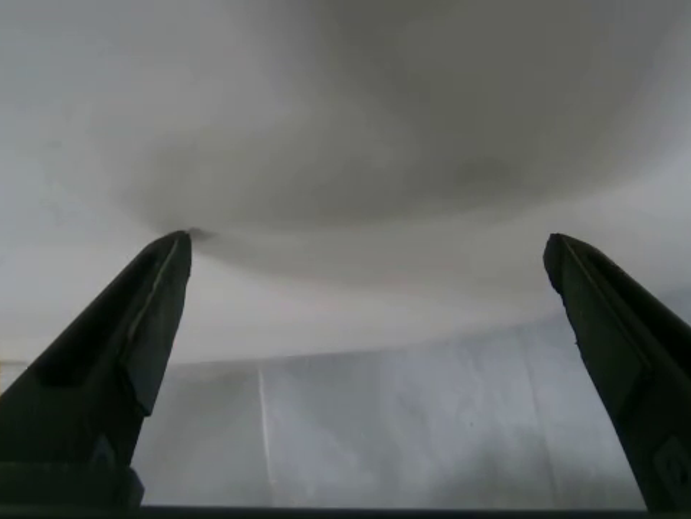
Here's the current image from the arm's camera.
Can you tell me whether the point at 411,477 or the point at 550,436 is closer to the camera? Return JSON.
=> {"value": "point at 550,436"}
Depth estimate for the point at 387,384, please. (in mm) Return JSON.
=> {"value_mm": 767}
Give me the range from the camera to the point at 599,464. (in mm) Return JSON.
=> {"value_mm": 549}
